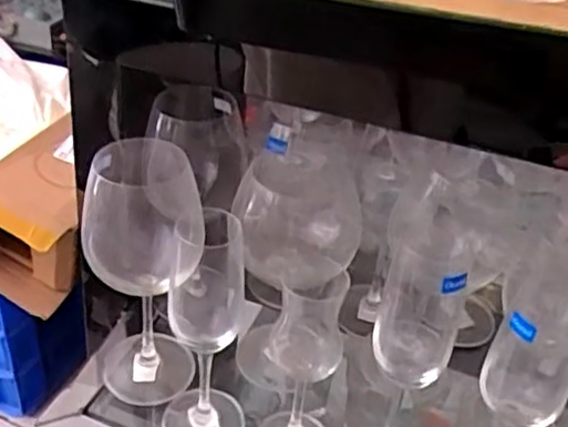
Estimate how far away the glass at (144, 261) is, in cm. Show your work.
Edges: (142, 137), (142, 406)
Real span ≈ 22.6 cm
Apparent span = 406 - 137 = 269 px
Focal length ≈ 690 px
Depth = focal length * real span / apparent span = 690 * 22.6 / 269 = 58.0 cm
